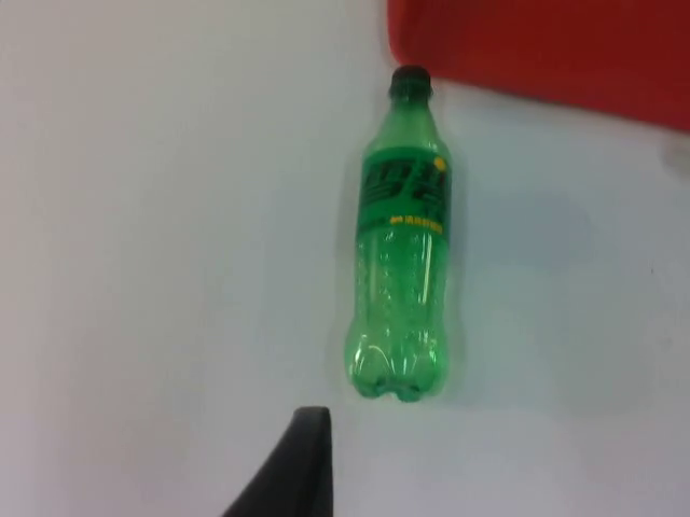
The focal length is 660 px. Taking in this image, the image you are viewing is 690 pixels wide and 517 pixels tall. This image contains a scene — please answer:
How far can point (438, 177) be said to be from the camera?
41.7 centimetres

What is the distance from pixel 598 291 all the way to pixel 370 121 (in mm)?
205

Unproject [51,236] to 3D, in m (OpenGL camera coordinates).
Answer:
(-0.208, 0.024, -0.466)

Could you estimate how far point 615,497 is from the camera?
0.382m

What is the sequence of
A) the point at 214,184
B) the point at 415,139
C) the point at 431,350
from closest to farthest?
the point at 431,350
the point at 415,139
the point at 214,184

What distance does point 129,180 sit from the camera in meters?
0.484

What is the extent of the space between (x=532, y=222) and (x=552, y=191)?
0.030 m

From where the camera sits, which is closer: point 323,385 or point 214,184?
point 323,385

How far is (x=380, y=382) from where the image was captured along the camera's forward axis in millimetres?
380

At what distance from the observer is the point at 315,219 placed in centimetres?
46.6

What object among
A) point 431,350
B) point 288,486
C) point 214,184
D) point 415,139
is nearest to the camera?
point 288,486

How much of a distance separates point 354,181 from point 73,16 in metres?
0.287

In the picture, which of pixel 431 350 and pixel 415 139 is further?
pixel 415 139

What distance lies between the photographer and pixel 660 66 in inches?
20.08

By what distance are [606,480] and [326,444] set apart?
33.1 cm

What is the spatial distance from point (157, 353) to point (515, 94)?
32.1 centimetres

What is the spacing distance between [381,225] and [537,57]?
0.727 feet

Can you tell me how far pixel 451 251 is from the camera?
452 mm

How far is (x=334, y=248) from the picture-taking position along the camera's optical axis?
0.455m

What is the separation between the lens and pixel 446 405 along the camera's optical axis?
406mm

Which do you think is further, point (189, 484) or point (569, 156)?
point (569, 156)

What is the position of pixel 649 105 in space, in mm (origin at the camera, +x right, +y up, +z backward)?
(222, 122, -494)

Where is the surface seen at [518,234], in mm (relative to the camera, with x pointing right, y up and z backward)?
(116, 25, -455)
